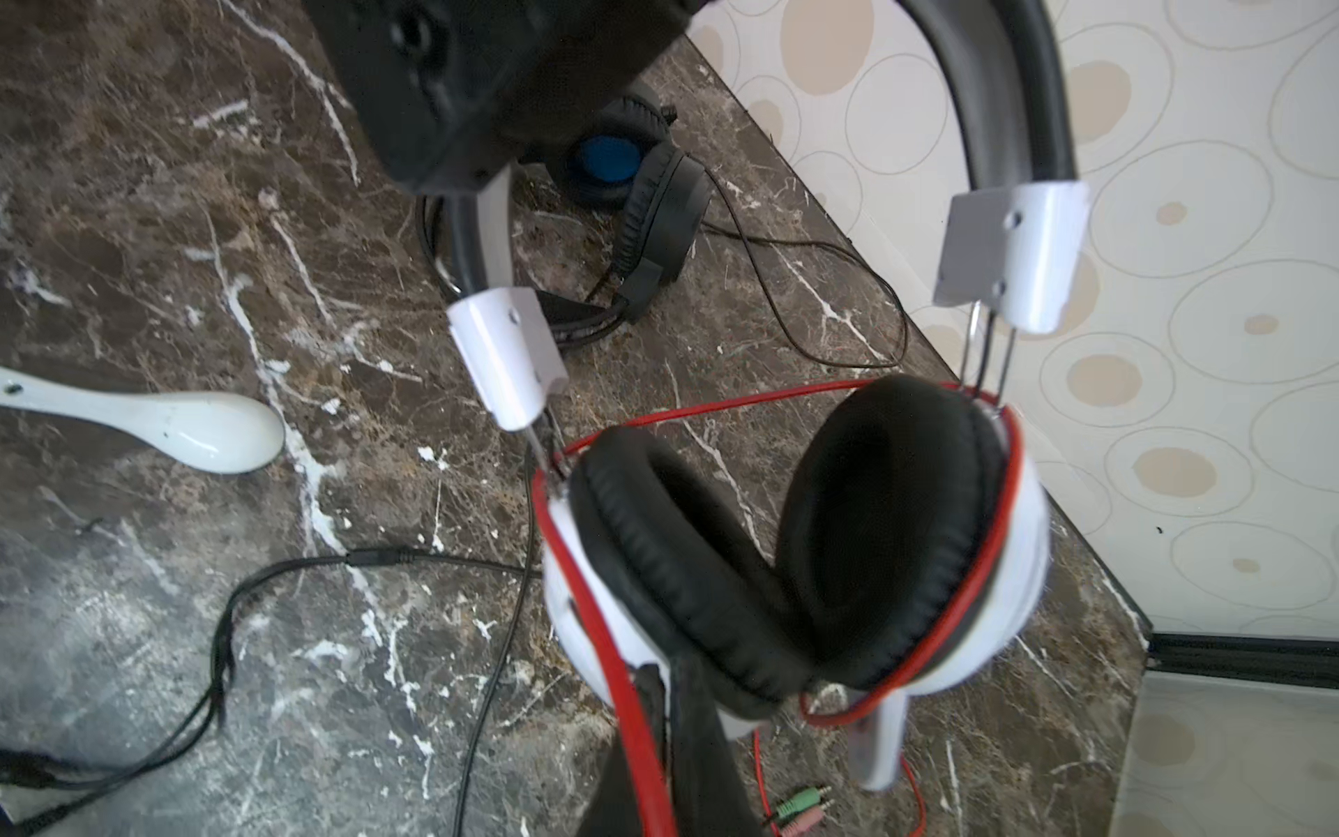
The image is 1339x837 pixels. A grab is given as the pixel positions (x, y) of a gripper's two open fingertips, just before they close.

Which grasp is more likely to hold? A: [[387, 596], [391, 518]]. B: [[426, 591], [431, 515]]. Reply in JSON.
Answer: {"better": "A", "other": "slips"}

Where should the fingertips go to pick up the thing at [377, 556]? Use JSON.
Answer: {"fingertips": [[384, 587], [390, 527]]}

